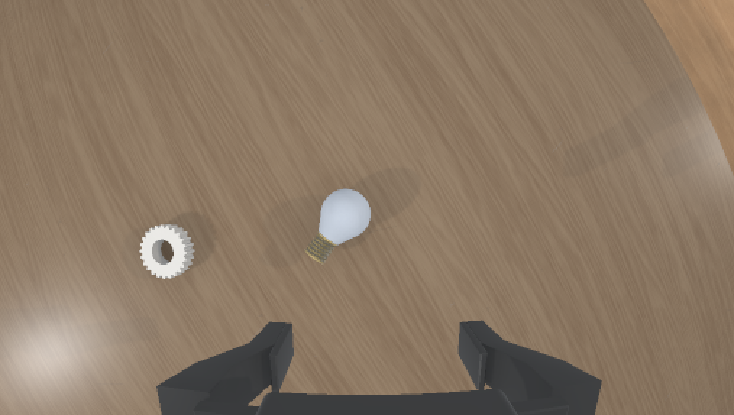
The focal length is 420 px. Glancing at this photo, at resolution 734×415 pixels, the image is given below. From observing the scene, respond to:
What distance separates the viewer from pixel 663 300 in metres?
0.259

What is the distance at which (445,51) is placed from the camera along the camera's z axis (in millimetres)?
255

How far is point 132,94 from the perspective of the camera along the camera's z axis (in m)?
0.253

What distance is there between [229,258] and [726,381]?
43.0 cm

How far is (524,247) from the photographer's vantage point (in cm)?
25.7

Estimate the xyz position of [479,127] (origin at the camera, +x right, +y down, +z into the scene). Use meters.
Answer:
(0.071, -0.050, 0.256)

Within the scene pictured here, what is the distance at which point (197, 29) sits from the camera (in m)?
0.253

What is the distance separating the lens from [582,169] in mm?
257

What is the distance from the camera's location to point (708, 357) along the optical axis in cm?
26.1

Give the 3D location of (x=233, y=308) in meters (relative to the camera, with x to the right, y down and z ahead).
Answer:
(-0.085, 0.065, 0.255)

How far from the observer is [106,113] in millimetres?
253

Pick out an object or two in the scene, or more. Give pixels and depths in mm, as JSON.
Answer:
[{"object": "gear", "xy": [157, 256], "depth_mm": 247}, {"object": "bulb", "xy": [339, 221], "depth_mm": 228}]
